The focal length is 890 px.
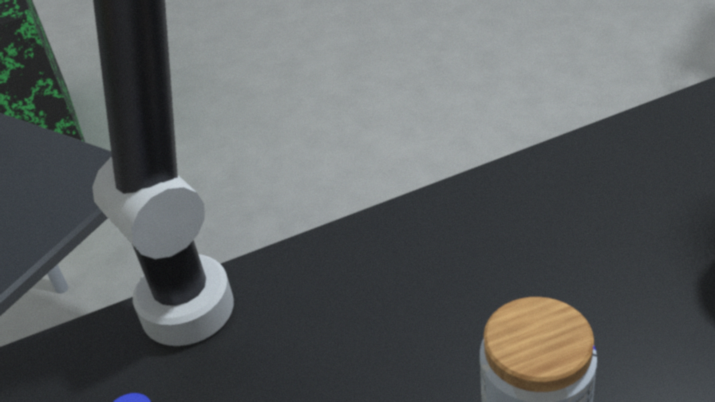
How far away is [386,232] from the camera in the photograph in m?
0.825

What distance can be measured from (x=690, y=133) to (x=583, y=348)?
1.319ft

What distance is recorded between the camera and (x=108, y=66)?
607mm

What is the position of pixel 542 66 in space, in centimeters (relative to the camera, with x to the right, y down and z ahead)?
(47.9, -34.9, 230.4)

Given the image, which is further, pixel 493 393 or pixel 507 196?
pixel 507 196

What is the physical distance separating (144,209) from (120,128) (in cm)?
6.2

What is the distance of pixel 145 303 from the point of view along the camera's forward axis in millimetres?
745

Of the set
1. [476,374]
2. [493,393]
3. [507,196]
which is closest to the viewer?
[493,393]

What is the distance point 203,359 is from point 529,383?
0.981ft

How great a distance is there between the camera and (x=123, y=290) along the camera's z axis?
6.143 feet

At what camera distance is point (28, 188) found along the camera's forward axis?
141.7 centimetres

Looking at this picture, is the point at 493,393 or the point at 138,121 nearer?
the point at 493,393

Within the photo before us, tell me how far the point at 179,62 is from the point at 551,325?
2.101 metres

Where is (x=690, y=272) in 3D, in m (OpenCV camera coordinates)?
(0.280, 0.060, 0.747)

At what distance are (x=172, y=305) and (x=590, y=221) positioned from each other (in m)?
0.377

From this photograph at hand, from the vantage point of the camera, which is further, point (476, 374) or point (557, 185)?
point (557, 185)

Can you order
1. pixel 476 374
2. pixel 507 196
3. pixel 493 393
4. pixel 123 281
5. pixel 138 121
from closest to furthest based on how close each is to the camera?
pixel 493 393
pixel 138 121
pixel 476 374
pixel 507 196
pixel 123 281

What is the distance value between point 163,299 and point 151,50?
22.8cm

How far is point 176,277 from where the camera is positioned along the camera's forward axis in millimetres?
719

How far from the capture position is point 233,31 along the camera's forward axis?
103.20 inches

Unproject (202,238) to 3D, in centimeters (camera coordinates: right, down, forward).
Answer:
(-34.3, 8.2, 196.6)

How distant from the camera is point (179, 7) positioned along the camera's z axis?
9.084 feet

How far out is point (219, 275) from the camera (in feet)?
2.490
